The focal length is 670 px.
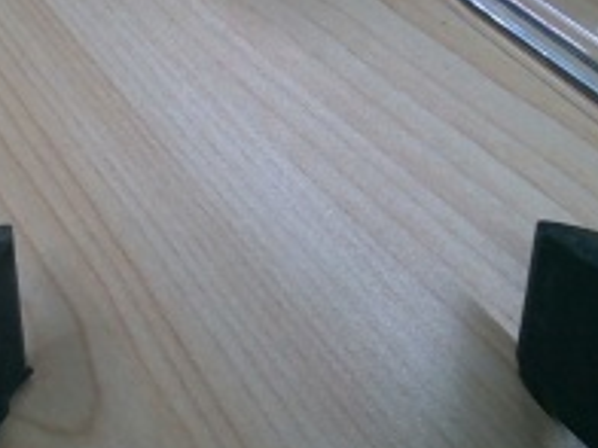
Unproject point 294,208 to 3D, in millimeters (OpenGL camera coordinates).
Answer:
(-1, 3, -116)

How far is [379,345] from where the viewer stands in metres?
0.106

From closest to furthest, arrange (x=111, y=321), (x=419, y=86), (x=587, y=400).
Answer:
(x=587, y=400) < (x=111, y=321) < (x=419, y=86)

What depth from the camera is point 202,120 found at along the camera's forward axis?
0.404 ft

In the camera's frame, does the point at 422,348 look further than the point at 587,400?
Yes

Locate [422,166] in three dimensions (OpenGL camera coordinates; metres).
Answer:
(0.022, 0.010, -0.123)

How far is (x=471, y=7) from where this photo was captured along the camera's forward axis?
144mm

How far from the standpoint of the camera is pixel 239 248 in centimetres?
11.1

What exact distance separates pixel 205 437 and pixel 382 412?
0.026 meters

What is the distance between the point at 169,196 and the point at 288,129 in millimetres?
26

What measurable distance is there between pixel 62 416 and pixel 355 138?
0.229ft

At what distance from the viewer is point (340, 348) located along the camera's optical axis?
0.345ft

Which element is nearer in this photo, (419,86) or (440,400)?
(440,400)

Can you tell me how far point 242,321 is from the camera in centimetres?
10.5

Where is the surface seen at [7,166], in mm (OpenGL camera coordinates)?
(-53, 10, -114)

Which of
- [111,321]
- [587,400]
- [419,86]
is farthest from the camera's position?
[419,86]

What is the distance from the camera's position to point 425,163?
12.4 centimetres

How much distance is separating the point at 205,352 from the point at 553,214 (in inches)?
2.55

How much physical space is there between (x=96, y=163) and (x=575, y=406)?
8.3cm

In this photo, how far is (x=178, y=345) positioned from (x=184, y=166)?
0.033 metres

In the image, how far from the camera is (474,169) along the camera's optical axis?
0.124 meters

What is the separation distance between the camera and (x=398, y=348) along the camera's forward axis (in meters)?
0.106

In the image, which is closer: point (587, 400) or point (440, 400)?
point (587, 400)
